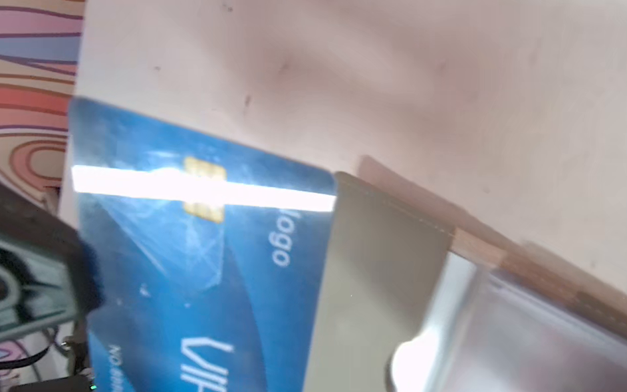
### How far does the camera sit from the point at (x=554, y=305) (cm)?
The point at (x=554, y=305) sits 10.9 centimeters from the camera.

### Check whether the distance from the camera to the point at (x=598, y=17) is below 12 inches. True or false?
True.

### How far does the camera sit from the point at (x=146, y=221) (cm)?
Seen from the camera, the point at (x=146, y=221) lies at a depth of 10.1 centimeters.

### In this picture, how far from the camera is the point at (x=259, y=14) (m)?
The distance between the lens and the point at (x=259, y=14) is 0.254 meters.

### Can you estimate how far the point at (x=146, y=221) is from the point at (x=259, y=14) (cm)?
Between the point at (x=259, y=14) and the point at (x=146, y=221), the distance is 17.9 centimeters.

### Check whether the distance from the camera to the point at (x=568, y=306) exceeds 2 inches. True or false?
True.

